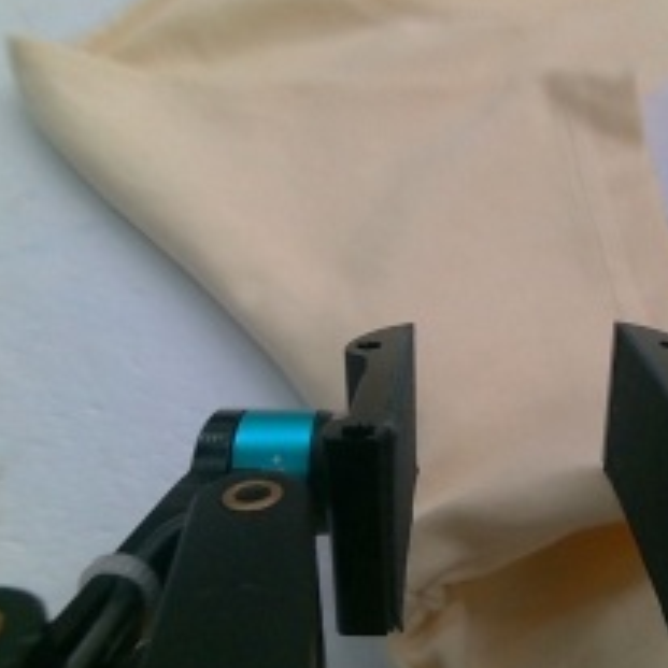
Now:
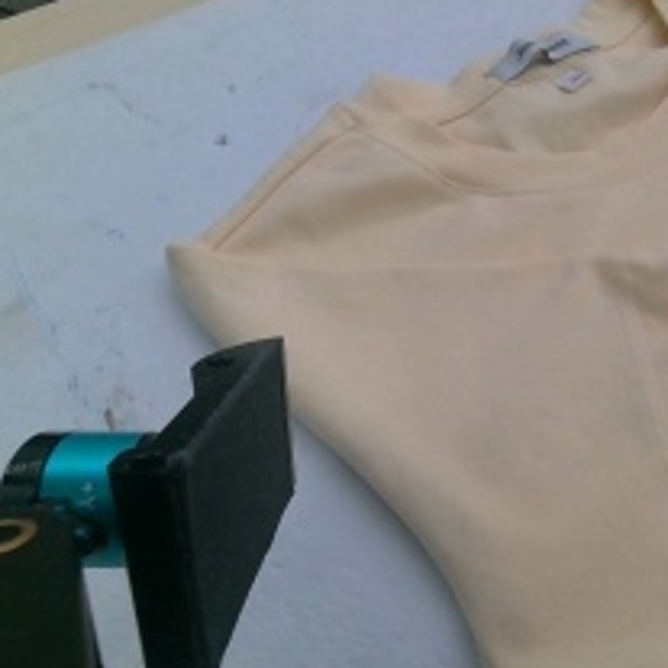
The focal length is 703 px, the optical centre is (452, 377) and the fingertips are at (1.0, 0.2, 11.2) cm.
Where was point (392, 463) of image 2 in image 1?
[255, 280]
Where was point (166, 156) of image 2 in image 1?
out of view
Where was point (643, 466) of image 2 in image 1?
[583, 295]
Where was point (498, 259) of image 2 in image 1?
[426, 79]
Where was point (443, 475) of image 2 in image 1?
[319, 291]
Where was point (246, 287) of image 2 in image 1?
[108, 90]
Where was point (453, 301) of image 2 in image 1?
[364, 117]
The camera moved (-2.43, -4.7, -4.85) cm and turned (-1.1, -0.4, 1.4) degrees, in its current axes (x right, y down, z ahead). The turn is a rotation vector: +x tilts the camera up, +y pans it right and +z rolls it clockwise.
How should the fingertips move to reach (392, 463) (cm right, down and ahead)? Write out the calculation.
Same point in image 1: (255, 280)
Lens distortion: small
Corrected for the turn = (255, 280) rotated by (1.1, 0.4, -1.4) degrees = (257, 271)
Disparity in y = 271 - 463 = -192 px
Pixels from centre = 271 - 377 = -106 px
Depth = (focal length * move down - pixels from centre * move ahead) / disparity = (703 * (-4.7) - (-106) * (-4.85)) / (-192) = (-3304.1 - 514.1) / (-192) = -3818.2 / (-192) = 19.9 cm
Right of the camera = (x - centre x) * depth / focal length = (392 - 452) * 19.9 / 703 = -1.7 cm
Down from the camera = (y - centre y) * depth / focal length = (463 - 377) * 19.9 / 703 = 2.4 cm
Offset = (right, down, depth) - fingertips = (-1.7, 2.4, 19.9) - (1.0, 0.2, 11.2) = (-2.7, 2.2, 8.7) cm
Is that point where the fingertips would close? no
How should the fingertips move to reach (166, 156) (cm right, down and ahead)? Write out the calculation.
Same point in image 1: out of view, so can't triangulate
Estimated depth ≈ 27.6 cm
Right of the camera = (x - centre x) * depth / focal length = (166 - 452) * 27.6 / 703 = -11.2 cm
Down from the camera = (y - centre y) * depth / focal length = (156 - 377) * 27.6 / 703 = -8.7 cm
Offset = (right, down, depth) - fingertips = (-11.2, -8.7, 27.6) - (1.0, 0.2, 11.2) = (-12.2, -8.9, 16.4) cm
Is that point where the fingertips would close? no
